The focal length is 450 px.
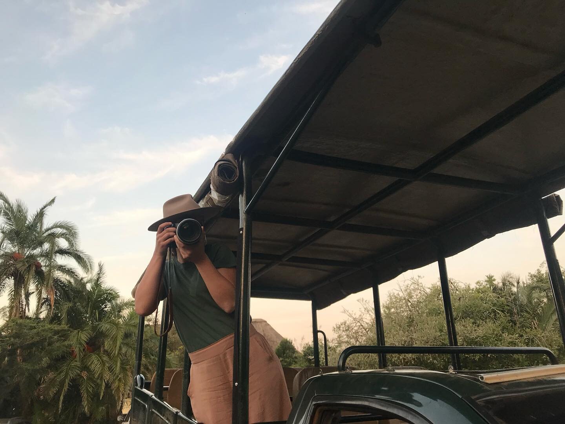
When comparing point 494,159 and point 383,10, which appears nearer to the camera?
point 383,10

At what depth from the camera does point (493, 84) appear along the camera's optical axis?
7.79ft

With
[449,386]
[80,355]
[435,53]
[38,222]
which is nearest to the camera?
[449,386]

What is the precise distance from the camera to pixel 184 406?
338cm

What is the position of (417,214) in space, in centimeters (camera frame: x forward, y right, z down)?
(387, 115, 3)

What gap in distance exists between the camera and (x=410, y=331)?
18.0m

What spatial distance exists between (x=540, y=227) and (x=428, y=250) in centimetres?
116

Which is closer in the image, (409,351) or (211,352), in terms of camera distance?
(409,351)

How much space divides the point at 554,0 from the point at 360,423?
6.37 feet

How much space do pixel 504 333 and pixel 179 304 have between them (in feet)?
59.7

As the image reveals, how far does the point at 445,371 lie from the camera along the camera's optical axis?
1.25 meters

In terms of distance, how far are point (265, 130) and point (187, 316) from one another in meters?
1.15

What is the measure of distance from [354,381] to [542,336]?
743 inches

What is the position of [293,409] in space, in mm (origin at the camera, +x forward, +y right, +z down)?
(1427, 34, 621)

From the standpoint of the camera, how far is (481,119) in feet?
8.74

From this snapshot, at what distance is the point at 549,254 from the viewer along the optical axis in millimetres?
3131

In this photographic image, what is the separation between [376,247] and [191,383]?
2.53 m

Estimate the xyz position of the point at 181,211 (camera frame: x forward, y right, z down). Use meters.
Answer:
(2.79, -0.62, -0.01)

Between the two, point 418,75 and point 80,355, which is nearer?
point 418,75

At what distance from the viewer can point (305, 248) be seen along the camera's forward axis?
14.9ft

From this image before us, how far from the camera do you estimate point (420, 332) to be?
17.6 m

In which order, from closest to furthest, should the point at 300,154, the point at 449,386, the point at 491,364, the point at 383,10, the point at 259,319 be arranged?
the point at 449,386
the point at 383,10
the point at 300,154
the point at 491,364
the point at 259,319

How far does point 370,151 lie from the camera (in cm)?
294
